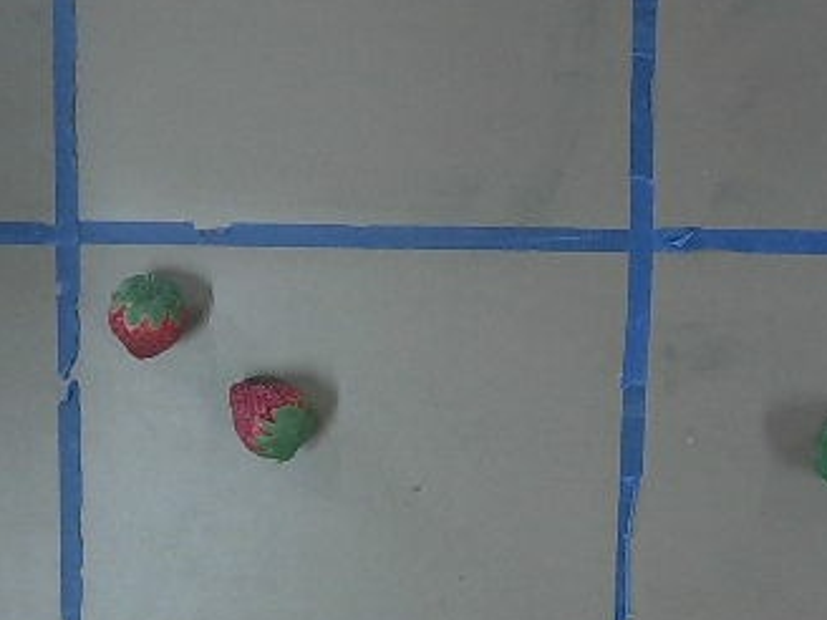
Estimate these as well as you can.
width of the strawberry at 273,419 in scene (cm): 4
